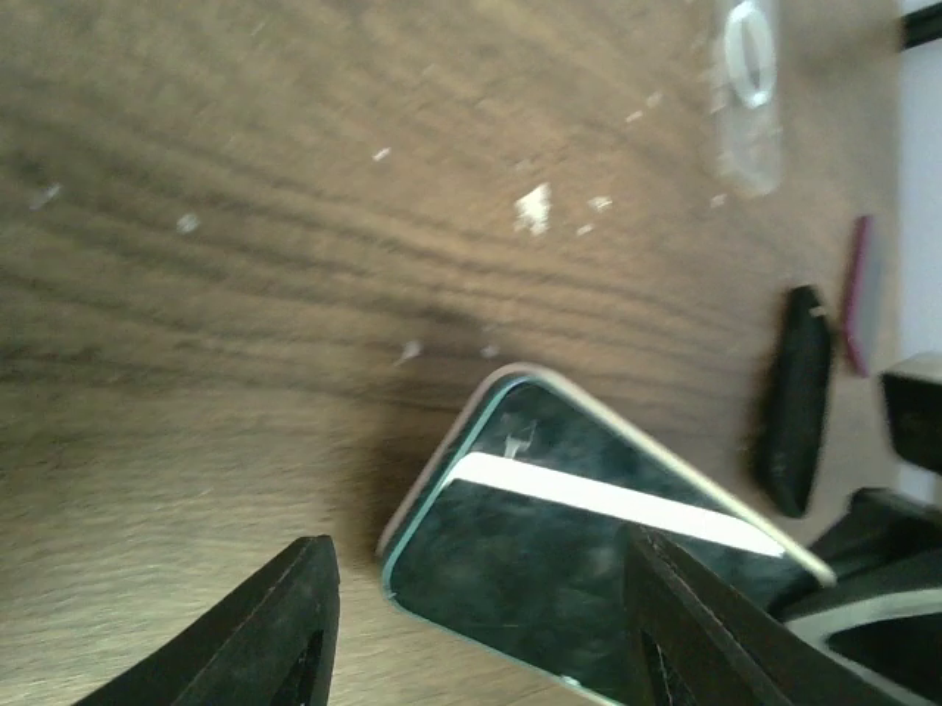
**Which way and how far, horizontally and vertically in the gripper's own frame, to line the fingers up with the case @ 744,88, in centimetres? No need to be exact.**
To line the gripper up with the case @ 744,88 in its own frame, it should move 15 centimetres to the right and 7 centimetres up.

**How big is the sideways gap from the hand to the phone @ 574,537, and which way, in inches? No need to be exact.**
Should be 1 inch to the right.

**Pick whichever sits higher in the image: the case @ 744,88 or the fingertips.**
The case @ 744,88 is higher in the image.

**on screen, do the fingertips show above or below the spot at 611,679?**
The fingertips appear above the spot at 611,679 in the frame.

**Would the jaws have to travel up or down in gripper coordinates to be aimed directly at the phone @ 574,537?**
To aim directly at the phone @ 574,537, the end effector must shift, in its own frame, down.

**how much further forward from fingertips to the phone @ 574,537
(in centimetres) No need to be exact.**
5 centimetres more.

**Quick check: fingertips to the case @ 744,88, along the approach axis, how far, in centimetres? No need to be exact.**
29 centimetres more.

